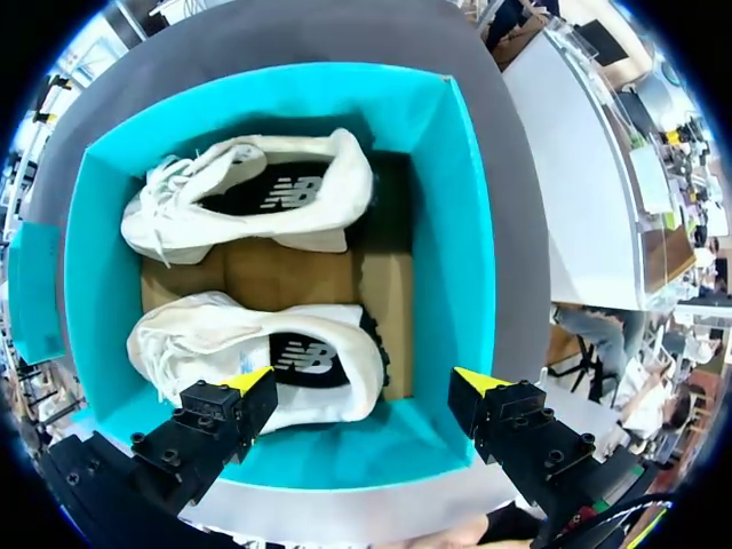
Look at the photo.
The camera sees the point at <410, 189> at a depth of 0.254 m.
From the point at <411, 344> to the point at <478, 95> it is 0.405 m.
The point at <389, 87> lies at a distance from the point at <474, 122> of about 0.220 m.
